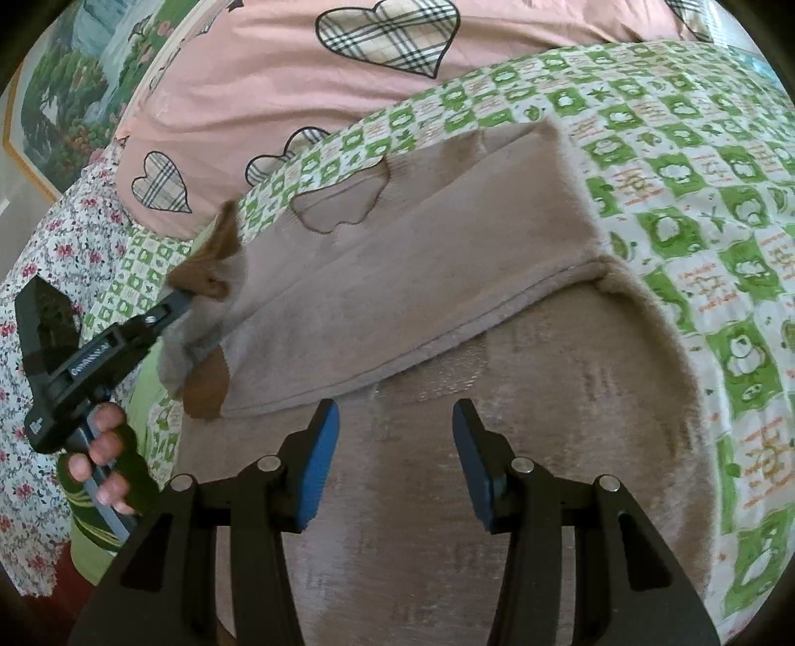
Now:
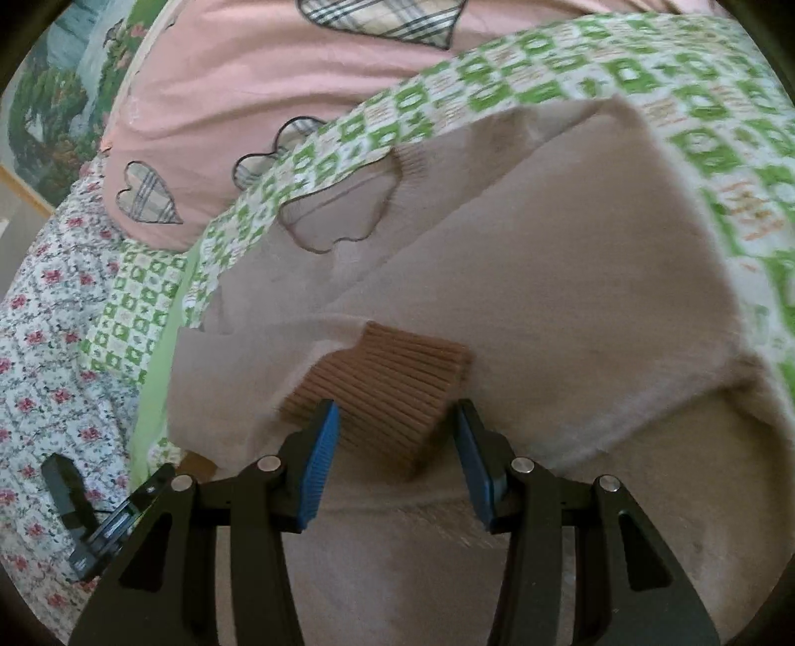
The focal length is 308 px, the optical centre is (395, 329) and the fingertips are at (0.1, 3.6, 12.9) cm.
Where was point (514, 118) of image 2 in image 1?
[472, 137]
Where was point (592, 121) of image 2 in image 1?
[525, 137]
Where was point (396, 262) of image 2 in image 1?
[382, 235]
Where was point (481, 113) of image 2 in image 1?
[452, 133]
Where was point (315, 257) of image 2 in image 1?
[320, 236]
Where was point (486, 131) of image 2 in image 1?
[454, 146]
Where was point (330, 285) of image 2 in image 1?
[332, 254]
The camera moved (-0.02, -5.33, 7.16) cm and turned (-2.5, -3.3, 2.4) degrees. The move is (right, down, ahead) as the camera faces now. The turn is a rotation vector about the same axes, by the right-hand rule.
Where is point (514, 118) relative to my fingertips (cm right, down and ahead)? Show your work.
Match in image 1: (472, 137)
Lens distortion: too large to triangulate
Estimated depth ≈ 15.8 cm
Right of the camera ≈ 7.9 cm
Down from the camera ≈ -14.1 cm
From the fingertips = (right, down, depth) − fingertips = (7.9, -14.1, 15.8) − (0.1, 3.6, 12.9) = (7.8, -17.7, 2.9) cm
Would closing now pinch that exact spot? no
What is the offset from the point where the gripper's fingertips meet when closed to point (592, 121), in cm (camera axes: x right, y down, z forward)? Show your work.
Match in image 1: (525, 137)
Lens distortion: too large to triangulate
Estimated depth ≈ 12.1 cm
Right of the camera ≈ 11.5 cm
Down from the camera ≈ -12.2 cm
From the fingertips = (right, down, depth) − fingertips = (11.5, -12.2, 12.1) − (0.1, 3.6, 12.9) = (11.4, -15.8, -0.8) cm
Would closing now pinch that exact spot? no
